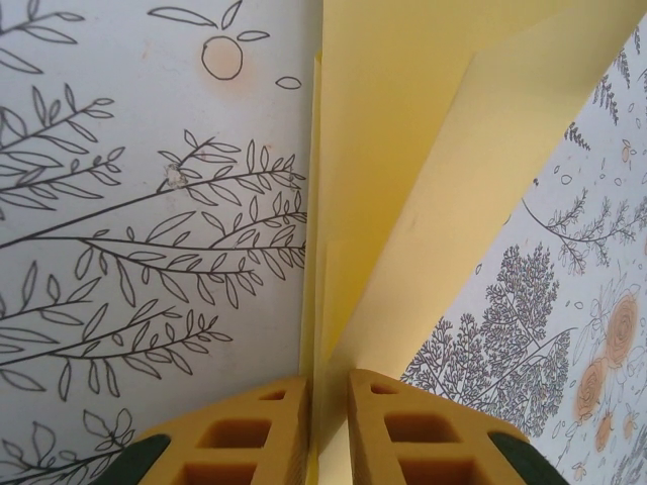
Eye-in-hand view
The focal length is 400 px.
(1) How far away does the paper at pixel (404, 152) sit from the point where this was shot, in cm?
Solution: 10 cm
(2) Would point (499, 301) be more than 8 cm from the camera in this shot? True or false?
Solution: true
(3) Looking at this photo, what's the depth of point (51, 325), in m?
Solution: 0.06 m
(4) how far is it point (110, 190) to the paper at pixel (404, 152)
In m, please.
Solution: 0.07 m
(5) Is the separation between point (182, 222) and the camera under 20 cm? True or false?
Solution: true
